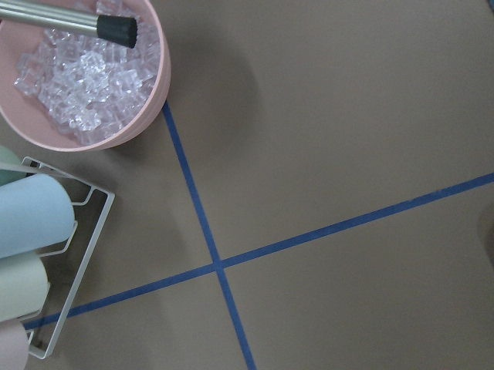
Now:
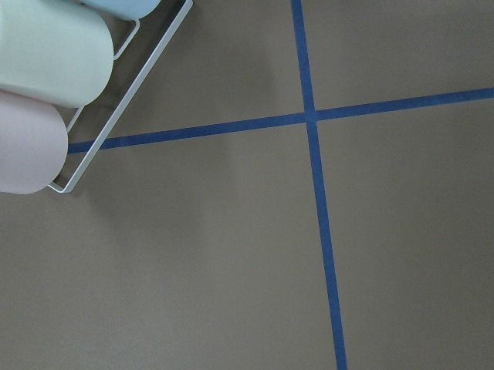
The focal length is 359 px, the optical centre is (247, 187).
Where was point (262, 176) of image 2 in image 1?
[190, 320]
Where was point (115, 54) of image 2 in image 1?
[66, 243]
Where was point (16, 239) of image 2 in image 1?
out of view
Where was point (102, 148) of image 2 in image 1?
[68, 316]
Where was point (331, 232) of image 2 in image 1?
[252, 357]
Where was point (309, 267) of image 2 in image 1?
out of view
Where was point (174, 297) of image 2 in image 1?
out of view
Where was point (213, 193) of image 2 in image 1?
[155, 339]
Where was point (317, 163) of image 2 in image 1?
[230, 302]
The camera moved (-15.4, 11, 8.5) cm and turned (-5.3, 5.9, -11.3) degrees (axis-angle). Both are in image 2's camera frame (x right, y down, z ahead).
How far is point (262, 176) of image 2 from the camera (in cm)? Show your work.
Match in image 1: (190, 320)
Lens distortion: small
Corrected for the turn = (190, 320) rotated by (5.3, -5.9, 11.3) degrees = (132, 269)
Parallax in x = 132 − 262 = -130 px
Pixels from centre = 132 − 247 = -115 px
Depth = (focal length × move right − pixels from centre × move ahead) / parallax = (359 × (-15.4) − (-115) × 8.5) / (-130) = (-5528.6 − (-977.5)) / (-130) = -4551.1 / (-130) = 35.0 cm
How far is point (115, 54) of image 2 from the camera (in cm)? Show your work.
Match in image 1: (66, 243)
Lens distortion: small
Corrected for the turn = (66, 243) rotated by (5.3, -5.9, 11.3) degrees = (14, 170)
Parallax in y = 170 − 54 = 116 px
Pixels from centre = 170 − 187 = -17 px
Depth = (focal length × move down − pixels from centre × move ahead) / parallax = (359 × 11 − (-17) × 8.5) / 116 = (3949 − (-144.5)) / 116 = 4093.5 / 116 = 35.3 cm
